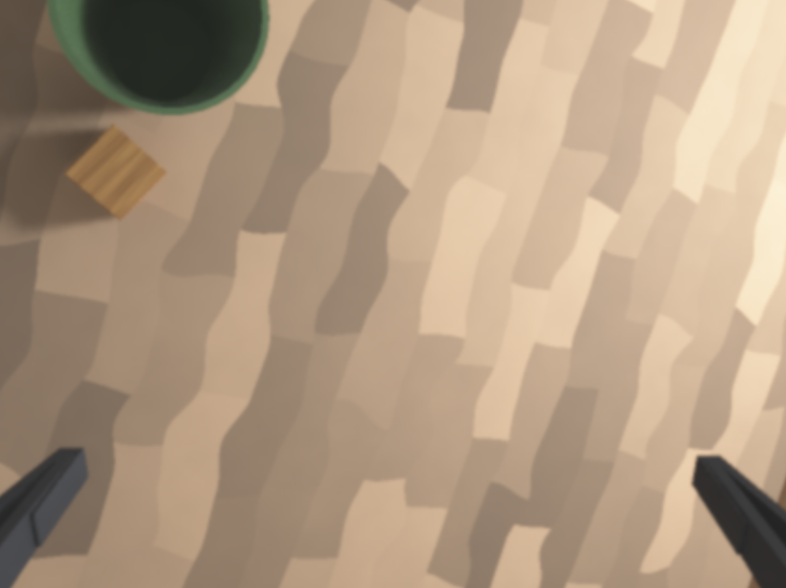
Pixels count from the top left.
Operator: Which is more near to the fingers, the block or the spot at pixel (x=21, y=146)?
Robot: The block.
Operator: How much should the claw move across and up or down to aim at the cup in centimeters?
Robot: 12.8 cm left, 7.4 cm up.
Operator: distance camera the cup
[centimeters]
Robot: Approx. 38.0 cm.
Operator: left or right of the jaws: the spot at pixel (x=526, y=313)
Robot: Right.
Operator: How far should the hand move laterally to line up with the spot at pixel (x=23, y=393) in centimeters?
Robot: 20.7 cm left.
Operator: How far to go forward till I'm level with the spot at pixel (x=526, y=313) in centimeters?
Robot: Approx. 35.6 cm.
